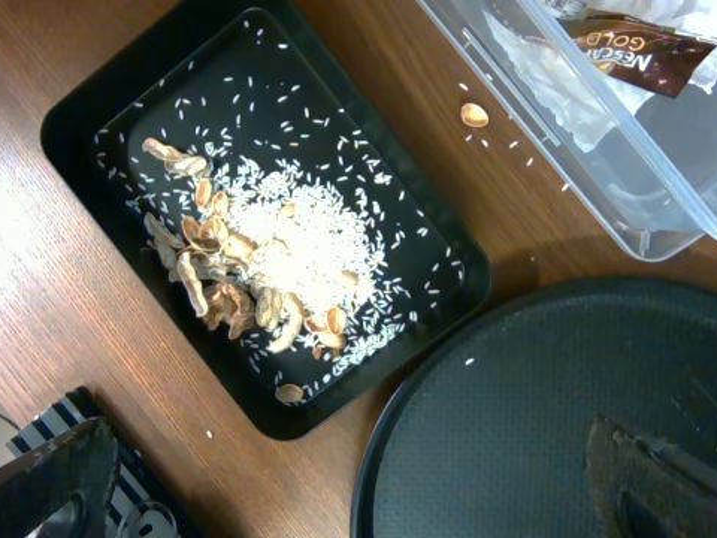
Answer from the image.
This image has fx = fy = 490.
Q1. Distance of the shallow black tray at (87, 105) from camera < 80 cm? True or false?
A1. true

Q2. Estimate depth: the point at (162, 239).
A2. approximately 35.3 cm

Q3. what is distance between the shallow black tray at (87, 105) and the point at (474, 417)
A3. approximately 35.0 cm

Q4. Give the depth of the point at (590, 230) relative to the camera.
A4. approximately 34.9 cm

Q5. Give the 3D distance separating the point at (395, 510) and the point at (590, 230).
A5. approximately 25.1 cm

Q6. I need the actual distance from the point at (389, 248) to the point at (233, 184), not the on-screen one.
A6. approximately 12.2 cm

